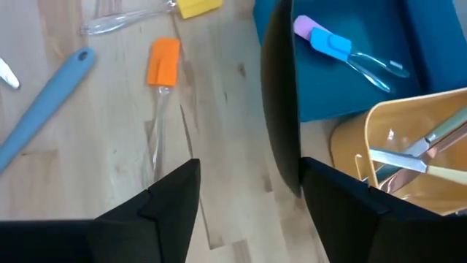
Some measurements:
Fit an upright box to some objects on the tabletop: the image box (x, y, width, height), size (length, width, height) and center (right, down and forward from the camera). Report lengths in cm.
1. blue handled utensil: [309, 27, 100, 66], [16.4, 4.3, 2.2], [17.7, -10.2, 33.0] cm

